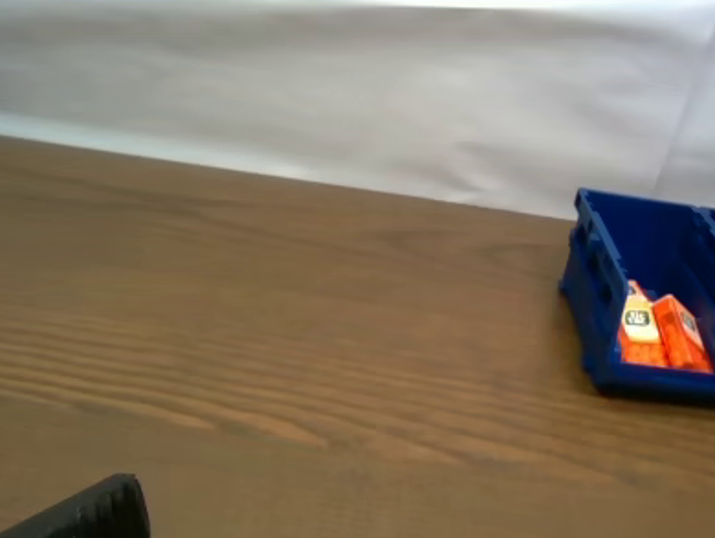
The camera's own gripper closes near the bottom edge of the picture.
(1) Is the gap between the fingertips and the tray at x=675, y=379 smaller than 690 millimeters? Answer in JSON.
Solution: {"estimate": true}
